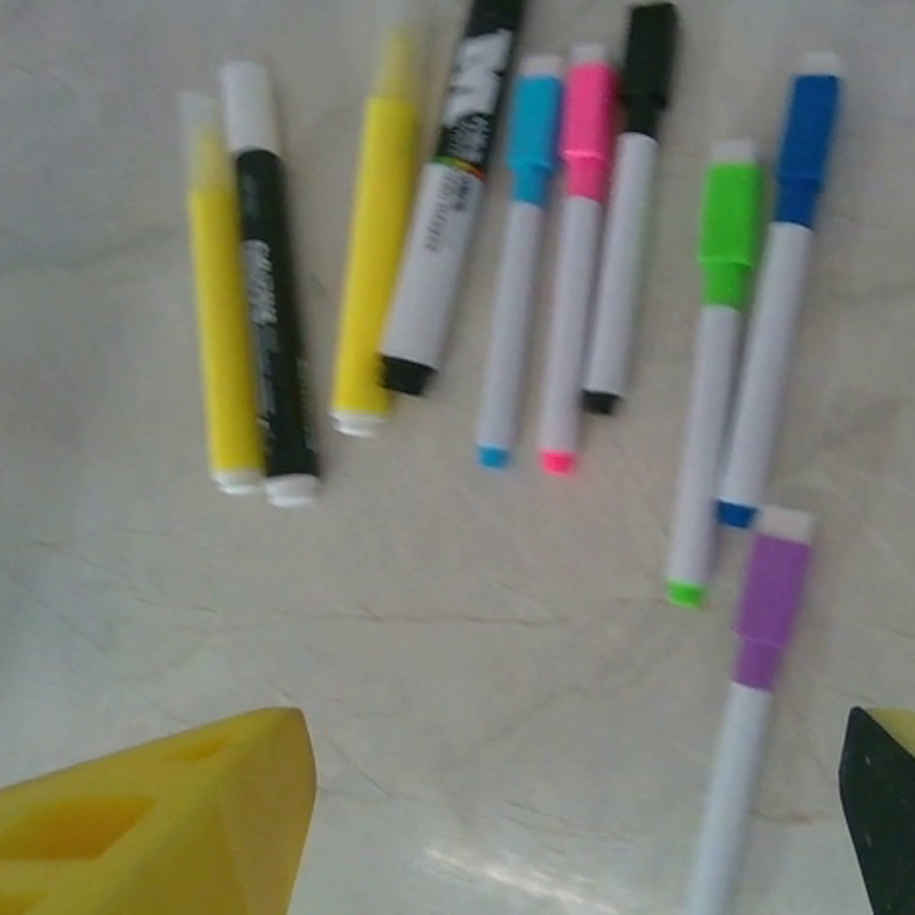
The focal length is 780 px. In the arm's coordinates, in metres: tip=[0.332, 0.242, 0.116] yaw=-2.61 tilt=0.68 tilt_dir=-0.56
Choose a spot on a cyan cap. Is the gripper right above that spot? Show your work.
Cyan cap: pixel (537, 127)
Where the gripper would land: (727, 652)
Offset right in the image ≈ -0.043 m
Offset up in the image ≈ 0.139 m
Image right, in the arm's axes = (cos(yaw), sin(yaw)) = (cos(-2.61), sin(-2.61)) = (-0.862, -0.507)
Image up, in the arm's axes = (-sin(yaw), cos(yaw)) = (0.507, -0.862)
Move = offset right * image right + offset up * image up = -0.043 * (-0.862, -0.507) + 0.139 * (0.507, -0.862) = (0.108, -0.098) m
Target = tip + move = (0.332, 0.242) + (0.108, -0.098) = (0.440, 0.144) m
Distance to move = sqrt(0.108^2 + (-0.098)^2) = 0.146 m
Lined up (within 0.02 m)? 0.146 >= 0.02, so no
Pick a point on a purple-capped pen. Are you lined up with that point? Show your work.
Purple-capped pen: pixel (756, 750)
Where the gripper would land: (727, 652)
Offset right in the image ≈ 0.007 m
Offset up in the image ≈ -0.022 m
Image right, in the arm's axes = (cos(yaw), sin(yaw)) = (cos(-2.61), sin(-2.61)) = (-0.862, -0.507)
Image up, in the arm's axes = (-sin(yaw), cos(yaw)) = (0.507, -0.862)
Move = offset right * image right + offset up * image up = 0.007 * (-0.862, -0.507) + (-0.022) * (0.507, -0.862) = (-0.017, 0.015) m
Target = tip + move = (0.332, 0.242) + (-0.017, 0.015) = (0.315, 0.257) m
Distance to move = sqrt((-0.017)^2 + 0.015^2) = 0.023 m
Lined up (within 0.02 m)? 0.023 >= 0.02, so no
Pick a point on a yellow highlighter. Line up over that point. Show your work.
Yellow highlighter: pixel (217, 318)
Where the gripper would land: (727, 652)
Offset right in the image ≈ -0.152 m
Offset up in the image ≈ 0.100 m
Image right, in the arm's axes = (cos(yaw), sin(yaw)) = (cos(-2.61), sin(-2.61)) = (-0.862, -0.507)
Image up, in the arm's axes = (-sin(yaw), cos(yaw)) = (0.507, -0.862)
Move = offset right * image right + offset up * image up = -0.152 * (-0.862, -0.507) + 0.100 * (0.507, -0.862) = (0.182, -0.009) m
Target = tip + move = (0.332, 0.242) + (0.182, -0.009) = (0.514, 0.233) m
Distance to move = sqrt(0.182^2 + (-0.009)^2) = 0.182 m
Lined up before moving (within 0.02 m)? 0.182 >= 0.02, so no
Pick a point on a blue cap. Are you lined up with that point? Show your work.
Blue cap: pixel (807, 148)
Where the gripper would land: (727, 652)
Offset right in the image ≈ 0.026 m
Offset up in the image ≈ 0.118 m
Image right, in the arm's axes = (cos(yaw), sin(yaw)) = (cos(-2.61), sin(-2.61)) = (-0.862, -0.507)
Image up, in the arm's axes = (-sin(yaw), cos(yaw)) = (0.507, -0.862)
Move = offset right * image right + offset up * image up = 0.026 * (-0.862, -0.507) + 0.118 * (0.507, -0.862) = (0.037, -0.115) m
Target = tip + move = (0.332, 0.242) + (0.037, -0.115) = (0.369, 0.127) m
Distance to move = sqrt(0.037^2 + (-0.115)^2) = 0.121 m
Lined up (within 0.02 m)? 0.121 >= 0.02, so no
